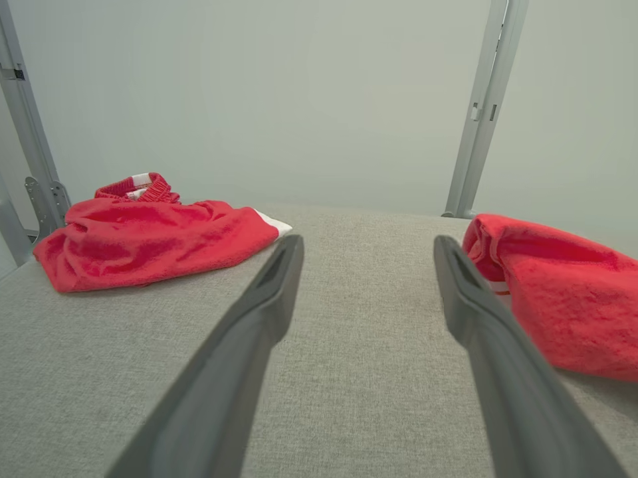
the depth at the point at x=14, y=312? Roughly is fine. Approx. 28 centimetres
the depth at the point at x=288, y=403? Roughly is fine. Approx. 21 centimetres
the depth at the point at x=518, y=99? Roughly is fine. Approx. 54 centimetres
